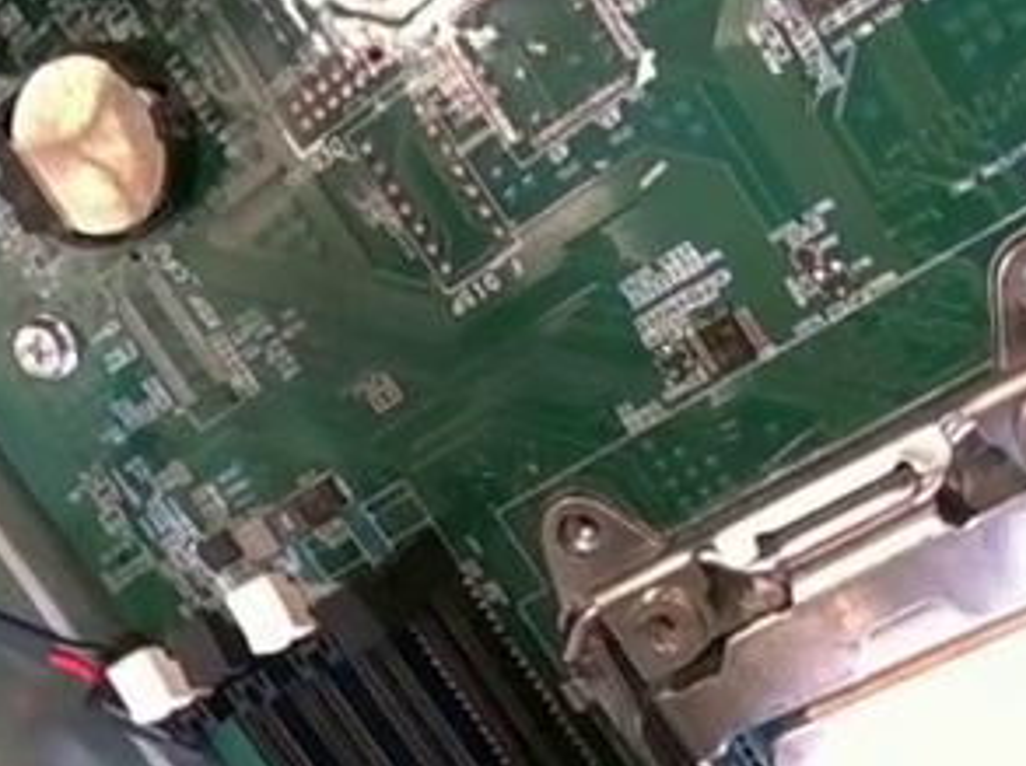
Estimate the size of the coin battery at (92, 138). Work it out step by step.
True size ≈ 2.0 cm
Endpoints: (42, 64), (145, 218)
Apparent size = √((145 - 42)² + (218 - 64)²) = 185 px
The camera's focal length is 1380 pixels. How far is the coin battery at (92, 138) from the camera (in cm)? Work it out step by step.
Depth = focal length · true size / apparent size = 1380 · 2.0 / 185 = 14.9 cm
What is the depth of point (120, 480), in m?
0.176
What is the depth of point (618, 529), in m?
0.156
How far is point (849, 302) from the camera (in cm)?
14.0
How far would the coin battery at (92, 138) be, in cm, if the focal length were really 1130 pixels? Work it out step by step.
Depth = focal length · true size / apparent size = 1130 · 2.0 / 185 = 12.2 cm
